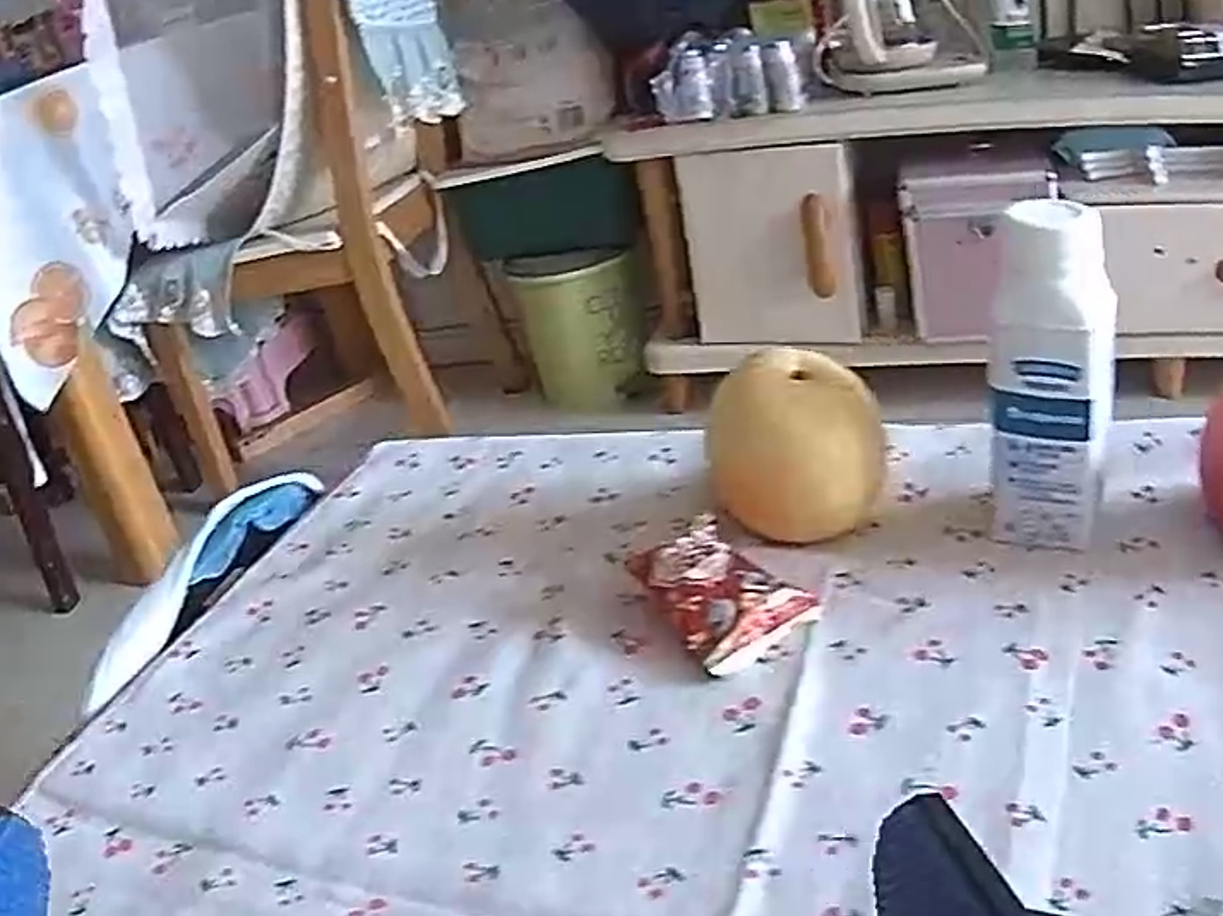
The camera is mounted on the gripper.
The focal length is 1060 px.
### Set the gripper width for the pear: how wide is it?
7.6 cm

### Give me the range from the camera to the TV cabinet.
113.7 cm

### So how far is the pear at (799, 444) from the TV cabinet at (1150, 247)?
109.8 cm

